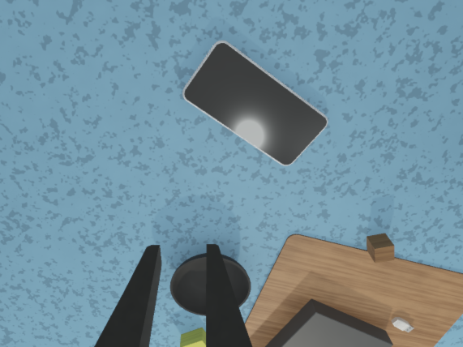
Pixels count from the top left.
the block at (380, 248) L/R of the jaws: right
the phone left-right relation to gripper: right
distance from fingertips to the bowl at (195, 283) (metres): 0.43
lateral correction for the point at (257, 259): right
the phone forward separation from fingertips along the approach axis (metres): 0.28
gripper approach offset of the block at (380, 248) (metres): 0.27
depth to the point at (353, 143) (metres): 0.40
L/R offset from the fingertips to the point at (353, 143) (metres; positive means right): +0.18
